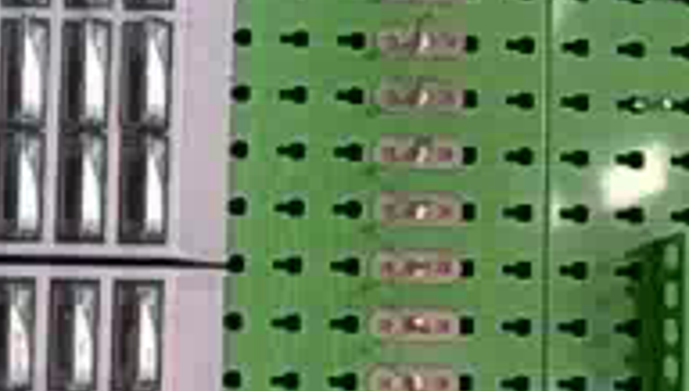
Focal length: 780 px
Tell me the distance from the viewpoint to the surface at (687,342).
I'd say 0.578 m.
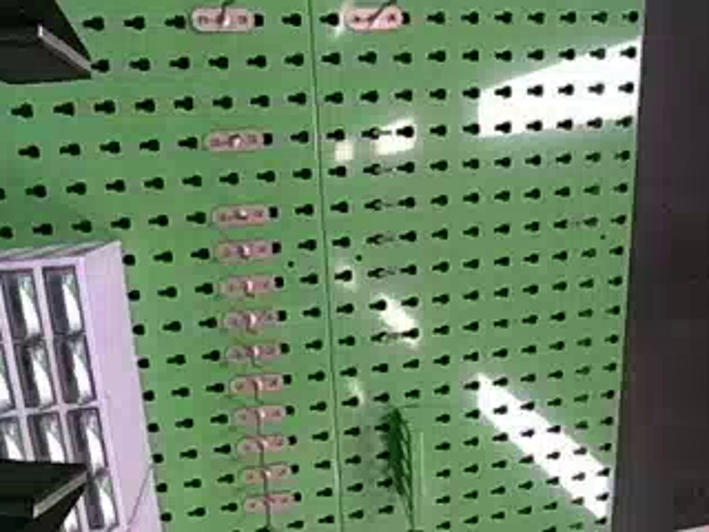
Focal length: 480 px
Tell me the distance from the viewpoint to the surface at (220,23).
I'd say 0.592 m.
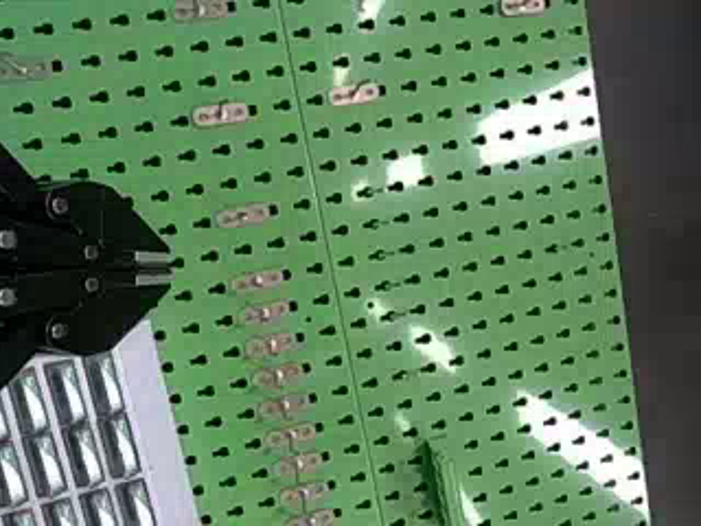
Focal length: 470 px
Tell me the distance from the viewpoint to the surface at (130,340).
I'd say 0.588 m.
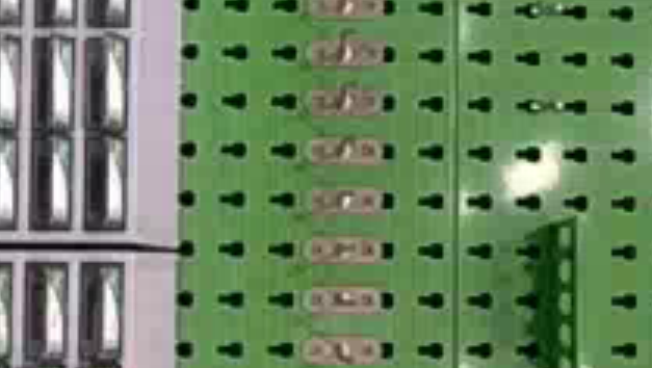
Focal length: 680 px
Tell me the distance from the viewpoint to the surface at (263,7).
I'd say 0.703 m.
